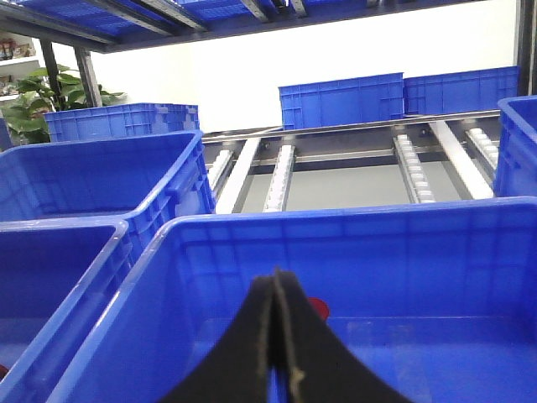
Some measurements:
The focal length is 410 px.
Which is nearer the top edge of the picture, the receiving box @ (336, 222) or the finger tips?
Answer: the receiving box @ (336, 222)
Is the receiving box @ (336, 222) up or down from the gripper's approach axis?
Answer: down
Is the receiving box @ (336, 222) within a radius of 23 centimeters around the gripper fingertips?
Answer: no
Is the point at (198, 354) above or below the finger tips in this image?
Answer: below
